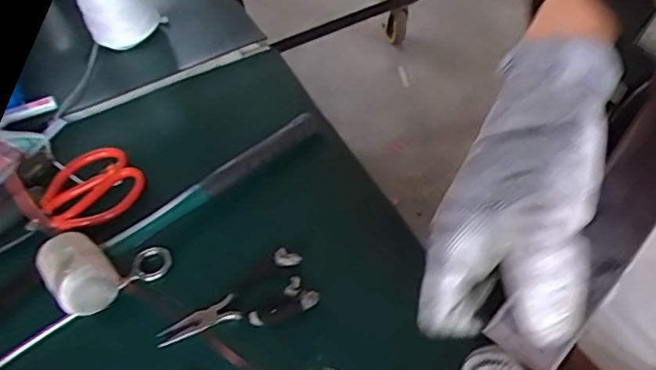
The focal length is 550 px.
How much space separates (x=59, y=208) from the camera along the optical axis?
0.515m

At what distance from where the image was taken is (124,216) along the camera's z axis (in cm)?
51.5

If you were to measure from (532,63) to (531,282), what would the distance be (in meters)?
0.094

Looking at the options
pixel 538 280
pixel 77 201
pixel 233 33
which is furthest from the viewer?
pixel 233 33

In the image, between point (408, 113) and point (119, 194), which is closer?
point (119, 194)

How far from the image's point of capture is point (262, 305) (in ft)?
1.488

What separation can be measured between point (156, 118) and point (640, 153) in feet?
1.734

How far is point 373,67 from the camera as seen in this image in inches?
63.93

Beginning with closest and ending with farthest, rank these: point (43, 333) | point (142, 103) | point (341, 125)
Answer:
point (43, 333) < point (142, 103) < point (341, 125)

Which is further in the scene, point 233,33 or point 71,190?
point 233,33

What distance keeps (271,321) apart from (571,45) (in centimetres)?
30.9

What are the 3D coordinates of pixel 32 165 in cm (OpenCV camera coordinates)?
(-29.1, -1.9, 54.5)

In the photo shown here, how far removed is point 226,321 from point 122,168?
205mm

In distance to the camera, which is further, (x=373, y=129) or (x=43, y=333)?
(x=373, y=129)

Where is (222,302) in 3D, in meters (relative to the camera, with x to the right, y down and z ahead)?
(-0.086, 0.096, 0.451)

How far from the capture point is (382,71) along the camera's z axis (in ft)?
5.358

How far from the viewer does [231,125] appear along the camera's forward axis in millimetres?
678

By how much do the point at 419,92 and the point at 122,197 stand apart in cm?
122.2

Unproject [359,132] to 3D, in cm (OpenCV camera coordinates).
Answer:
(8.7, -14.5, 151.8)

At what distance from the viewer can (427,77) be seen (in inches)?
66.86

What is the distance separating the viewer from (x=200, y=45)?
95.5cm

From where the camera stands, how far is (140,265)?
489 millimetres

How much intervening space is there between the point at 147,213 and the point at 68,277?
9.8 centimetres
